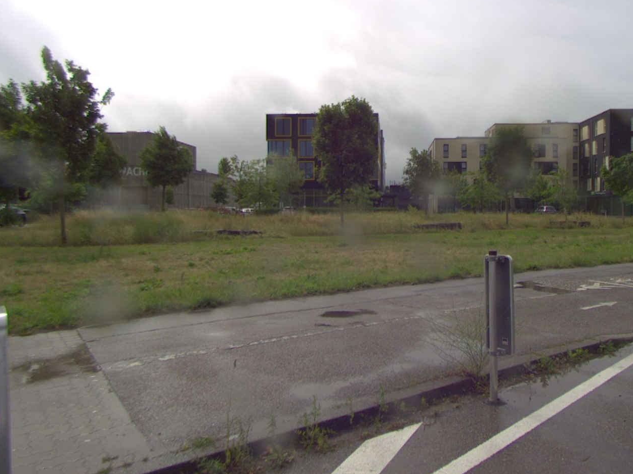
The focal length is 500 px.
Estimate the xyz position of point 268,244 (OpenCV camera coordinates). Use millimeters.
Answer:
(-1680, 253, 18361)

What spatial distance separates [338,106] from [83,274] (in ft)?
56.4

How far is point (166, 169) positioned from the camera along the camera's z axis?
171ft

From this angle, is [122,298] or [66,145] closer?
[122,298]

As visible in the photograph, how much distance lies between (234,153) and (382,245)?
2680cm

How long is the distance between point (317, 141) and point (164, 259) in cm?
1447

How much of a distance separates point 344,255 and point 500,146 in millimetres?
20531

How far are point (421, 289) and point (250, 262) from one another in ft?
17.9

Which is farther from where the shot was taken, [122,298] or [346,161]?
[346,161]

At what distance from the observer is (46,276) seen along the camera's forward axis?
1020 centimetres

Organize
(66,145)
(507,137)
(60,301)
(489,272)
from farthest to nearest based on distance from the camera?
(507,137), (66,145), (489,272), (60,301)

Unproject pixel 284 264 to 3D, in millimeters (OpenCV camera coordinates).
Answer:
(-701, 592, 11630)

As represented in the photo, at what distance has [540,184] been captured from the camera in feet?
228

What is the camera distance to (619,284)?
8517mm

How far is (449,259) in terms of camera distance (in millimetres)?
11516

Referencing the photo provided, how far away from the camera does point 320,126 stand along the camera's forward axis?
1032 inches

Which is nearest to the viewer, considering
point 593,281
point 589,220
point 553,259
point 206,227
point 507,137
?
point 593,281

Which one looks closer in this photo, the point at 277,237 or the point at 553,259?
the point at 553,259

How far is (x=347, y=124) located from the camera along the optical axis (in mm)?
25266

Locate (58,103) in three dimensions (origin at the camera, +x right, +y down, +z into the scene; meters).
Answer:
(-9.34, -4.71, 19.12)

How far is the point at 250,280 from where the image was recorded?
906 cm

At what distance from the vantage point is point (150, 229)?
20665 millimetres

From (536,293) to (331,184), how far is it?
1831 cm
